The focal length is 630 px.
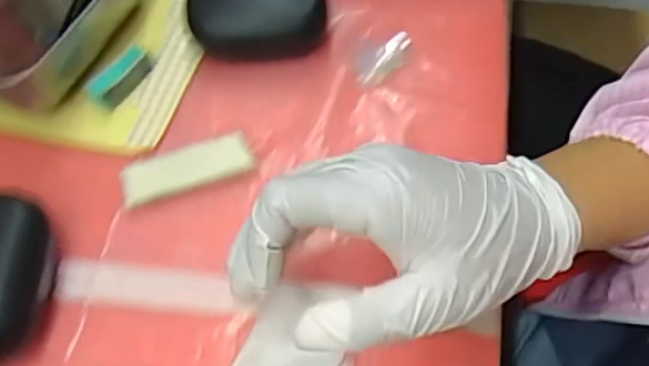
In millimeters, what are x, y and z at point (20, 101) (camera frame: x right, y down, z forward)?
(-173, -46, 363)

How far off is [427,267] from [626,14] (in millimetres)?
571

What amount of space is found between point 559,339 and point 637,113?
17.9 centimetres

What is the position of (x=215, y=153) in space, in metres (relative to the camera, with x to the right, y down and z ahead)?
(-0.060, -0.016, 0.348)

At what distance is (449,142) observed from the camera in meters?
0.352

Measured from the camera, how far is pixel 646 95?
0.295 meters

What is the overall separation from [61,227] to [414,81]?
0.700ft

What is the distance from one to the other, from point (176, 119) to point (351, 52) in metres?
0.112

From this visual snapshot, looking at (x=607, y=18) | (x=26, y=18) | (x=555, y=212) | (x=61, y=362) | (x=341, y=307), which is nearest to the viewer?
(x=341, y=307)

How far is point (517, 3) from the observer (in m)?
0.667

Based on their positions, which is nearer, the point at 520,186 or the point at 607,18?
the point at 520,186

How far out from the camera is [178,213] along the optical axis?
337mm

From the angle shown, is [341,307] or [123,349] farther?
[123,349]

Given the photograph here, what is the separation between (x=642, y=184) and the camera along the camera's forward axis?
279mm

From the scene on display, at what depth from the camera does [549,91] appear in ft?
1.636

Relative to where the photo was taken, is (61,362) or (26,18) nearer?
(61,362)

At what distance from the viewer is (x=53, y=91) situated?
0.371 meters

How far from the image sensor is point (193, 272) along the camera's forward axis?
321 mm

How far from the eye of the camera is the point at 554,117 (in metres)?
0.485

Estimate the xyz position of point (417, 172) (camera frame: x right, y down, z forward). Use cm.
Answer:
(3.6, -0.4, 24.1)

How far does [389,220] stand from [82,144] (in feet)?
0.692

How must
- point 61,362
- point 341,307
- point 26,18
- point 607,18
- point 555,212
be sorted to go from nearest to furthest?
1. point 341,307
2. point 555,212
3. point 61,362
4. point 26,18
5. point 607,18

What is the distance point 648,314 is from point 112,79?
0.999 ft
